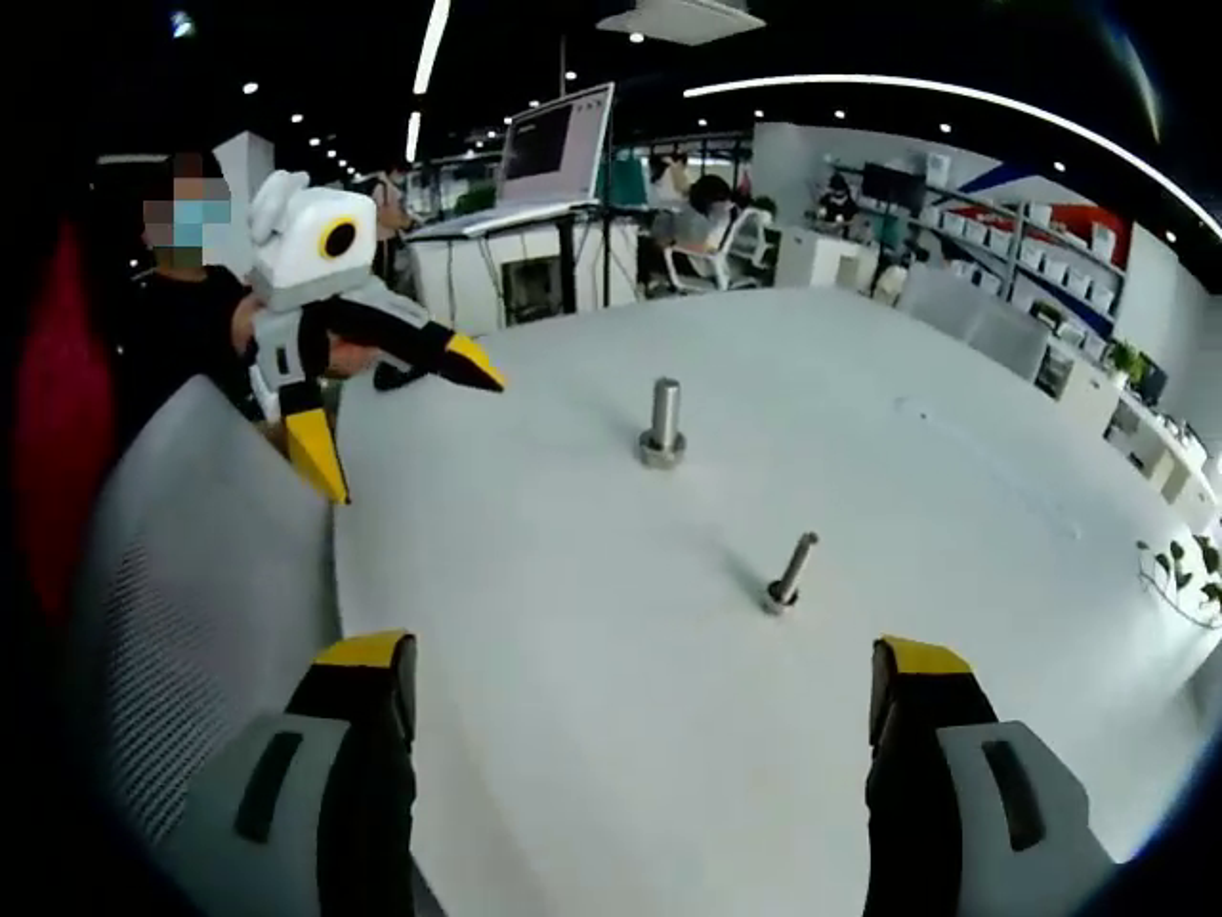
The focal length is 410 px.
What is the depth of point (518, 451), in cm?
32.8
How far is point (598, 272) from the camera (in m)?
2.073
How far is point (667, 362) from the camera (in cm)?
46.9
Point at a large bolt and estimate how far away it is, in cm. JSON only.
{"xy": [663, 447], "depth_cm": 30.6}
